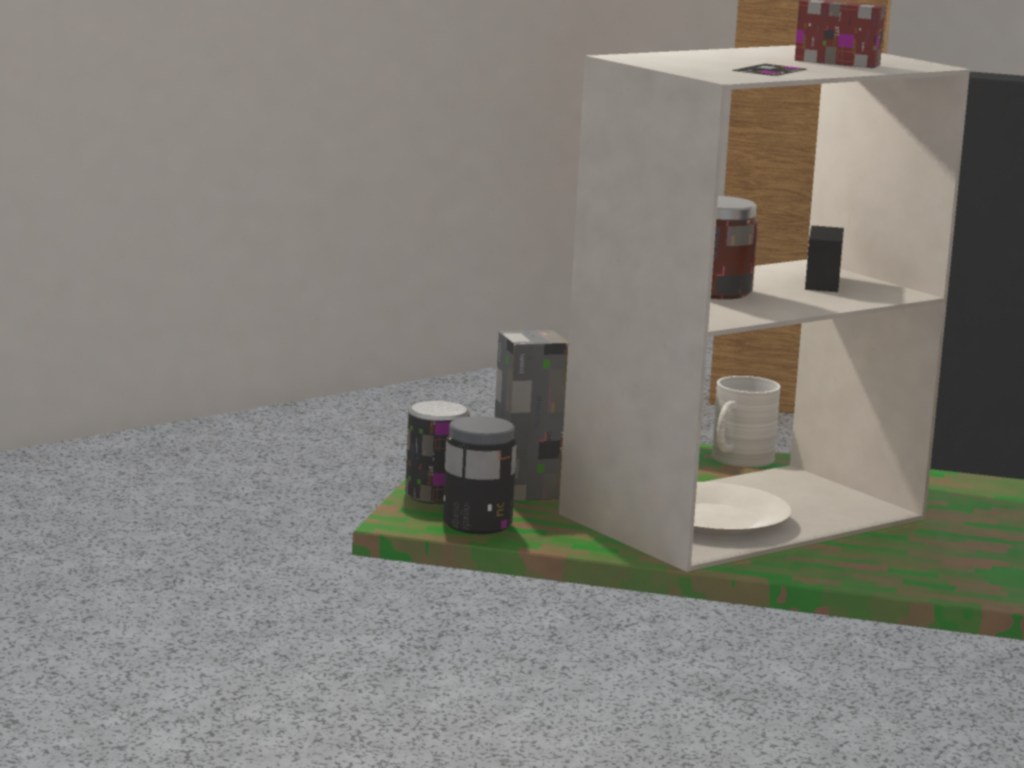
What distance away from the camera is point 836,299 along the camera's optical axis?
2800mm

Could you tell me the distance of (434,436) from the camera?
2846mm

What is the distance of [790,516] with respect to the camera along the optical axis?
287.6 cm

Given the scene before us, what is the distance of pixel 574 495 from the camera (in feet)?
9.285

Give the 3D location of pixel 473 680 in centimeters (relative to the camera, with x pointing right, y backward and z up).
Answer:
(-6.5, -403.9, -49.9)

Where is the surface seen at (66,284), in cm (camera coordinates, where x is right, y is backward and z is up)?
(-95.9, -516.5, 21.4)

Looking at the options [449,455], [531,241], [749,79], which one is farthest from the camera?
[531,241]

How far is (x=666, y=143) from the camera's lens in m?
2.622

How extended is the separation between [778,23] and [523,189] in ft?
2.653

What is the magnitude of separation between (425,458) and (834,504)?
1.660 feet

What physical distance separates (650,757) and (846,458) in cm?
93.7

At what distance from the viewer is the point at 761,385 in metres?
3.130

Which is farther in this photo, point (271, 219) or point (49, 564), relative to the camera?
point (271, 219)

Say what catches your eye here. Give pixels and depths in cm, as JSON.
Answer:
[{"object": "plate", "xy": [735, 509], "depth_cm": 287.8}, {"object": "mug", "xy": [745, 421], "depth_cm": 306.8}]

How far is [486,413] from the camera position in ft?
18.465

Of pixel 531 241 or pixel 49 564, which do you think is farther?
pixel 531 241

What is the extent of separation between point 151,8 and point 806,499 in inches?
104.40

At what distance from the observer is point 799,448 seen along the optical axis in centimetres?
306.3
